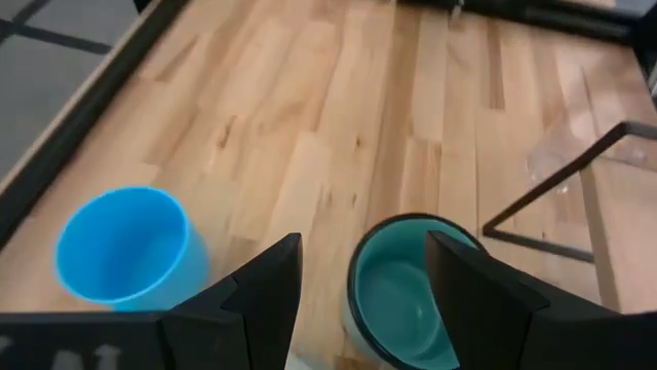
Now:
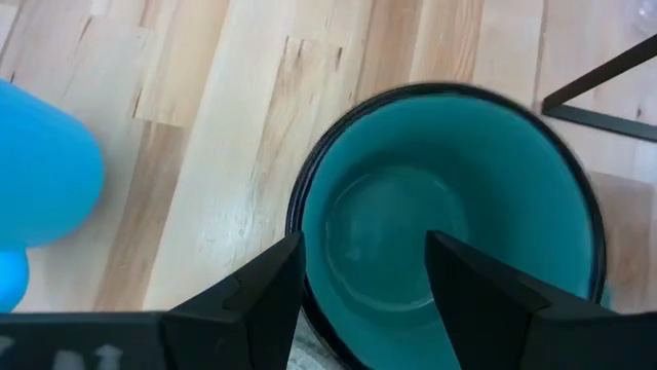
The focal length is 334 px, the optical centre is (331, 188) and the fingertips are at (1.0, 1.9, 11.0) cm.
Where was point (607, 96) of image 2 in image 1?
[522, 224]
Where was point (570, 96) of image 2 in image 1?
[498, 221]
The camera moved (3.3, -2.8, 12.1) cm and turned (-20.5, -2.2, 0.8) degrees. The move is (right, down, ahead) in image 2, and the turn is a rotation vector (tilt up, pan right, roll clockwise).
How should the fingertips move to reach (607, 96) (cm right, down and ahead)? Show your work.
Same point in image 1: (522, 224)
Lens distortion: small
Without the rotation = (522, 224) rotated by (20.5, 2.2, -0.8) degrees = (545, 99)
Parallax in x = 545 - 607 = -62 px
Pixels from centre = 545 - 331 = 214 px
Depth = (focal length · move right - pixels from centre · move ahead) / parallax = (334 · 3.3 - 214 · 12.1) / (-62) = (1102.2 - 2589.4) / (-62) = -1487.2 / (-62) = 24.0 cm
Right of the camera ≈ 20.1 cm
Down from the camera ≈ -6.7 cm
From the fingertips = (right, down, depth) - fingertips = (20.1, -6.7, 24.0) - (1.0, 1.9, 11.0) = (19.1, -8.6, 13.0) cm
Between the fingers? no
